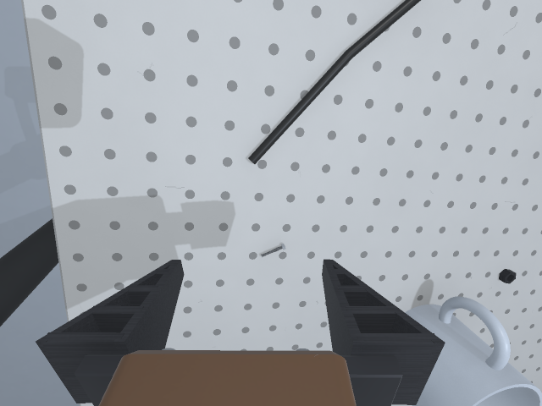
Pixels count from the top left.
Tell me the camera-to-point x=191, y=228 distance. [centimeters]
20.7 cm
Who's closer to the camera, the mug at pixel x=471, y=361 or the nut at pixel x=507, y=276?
the mug
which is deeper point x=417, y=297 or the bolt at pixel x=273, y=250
point x=417, y=297
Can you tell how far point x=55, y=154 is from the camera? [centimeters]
17.3 cm
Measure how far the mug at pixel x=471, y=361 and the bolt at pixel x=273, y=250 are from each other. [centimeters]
17.9 cm
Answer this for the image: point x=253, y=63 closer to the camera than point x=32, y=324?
yep
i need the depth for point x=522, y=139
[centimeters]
24.4 cm
